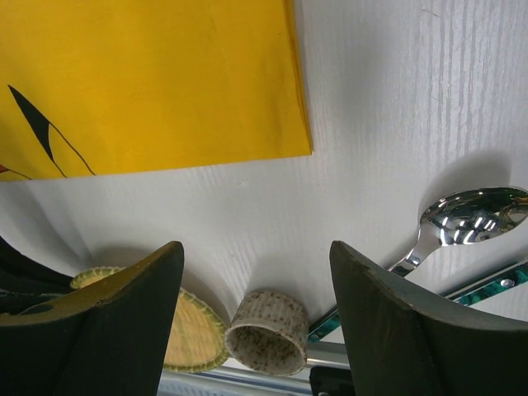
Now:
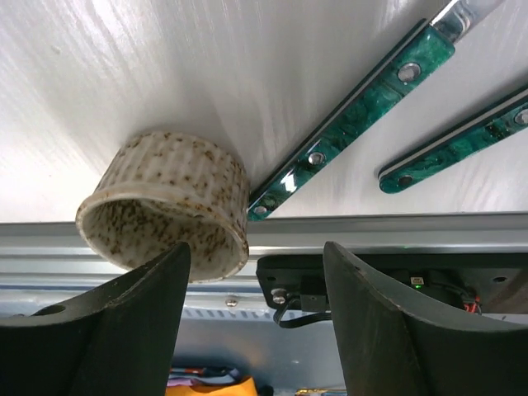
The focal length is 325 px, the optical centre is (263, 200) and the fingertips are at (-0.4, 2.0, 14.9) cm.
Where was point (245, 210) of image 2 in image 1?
[306, 336]
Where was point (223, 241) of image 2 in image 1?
[293, 352]
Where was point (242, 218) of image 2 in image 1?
[305, 341]
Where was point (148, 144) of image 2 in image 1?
[263, 298]
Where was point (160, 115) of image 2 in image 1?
[270, 284]
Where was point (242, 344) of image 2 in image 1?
out of view
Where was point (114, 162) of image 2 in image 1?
[245, 303]
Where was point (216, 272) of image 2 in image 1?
[287, 370]
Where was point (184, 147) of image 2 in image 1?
[280, 301]
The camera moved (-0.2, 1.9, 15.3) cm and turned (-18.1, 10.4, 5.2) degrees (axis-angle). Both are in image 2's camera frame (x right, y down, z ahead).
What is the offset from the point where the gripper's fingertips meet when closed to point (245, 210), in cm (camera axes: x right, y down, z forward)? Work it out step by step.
In image 1: (306, 336)
Lens distortion: small, but there's too little parallax to triangulate reliably
Depth by eye ≈ 14.4 cm
Right of the camera = (x − centre x) × depth / focal length = (245 − 263) × 14.4 / 325 = -0.8 cm
Down from the camera = (y − centre y) × depth / focal length = (210 − 200) × 14.4 / 325 = 0.4 cm
From the fingertips = (right, down, depth) − fingertips = (-0.8, 0.4, 14.4) − (-0.4, 2.0, 14.9) = (-0.4, -1.6, -0.5) cm
If I closed now, would that point be between the fingertips? maybe
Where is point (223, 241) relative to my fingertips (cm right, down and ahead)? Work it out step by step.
In image 1: (293, 352)
Lens distortion: small
Corrected for the turn = (293, 352) rotated by (18.1, -10.4, -5.2) degrees = (241, 239)
Parallax in x = 241 − 223 = 18 px
Pixels from centre = 241 − 263 = -22 px
Depth = (focal length × move right − pixels from centre × move ahead) / parallax = (325 × (-0.2) − (-22) × 15.3) / 18 = (-65 − (-336.6)) / 18 = 271.6 / 18 = 15.1 cm
Right of the camera = (x − centre x) × depth / focal length = (223 − 263) × 15.1 / 325 = -1.9 cm
Down from the camera = (y − centre y) × depth / focal length = (241 − 200) × 15.1 / 325 = 1.9 cm
From the fingertips = (right, down, depth) − fingertips = (-1.9, 1.9, 15.1) − (-0.4, 2.0, 14.9) = (-1.5, -0.1, 0.2) cm
If I closed now, would that point be between the fingertips? yes
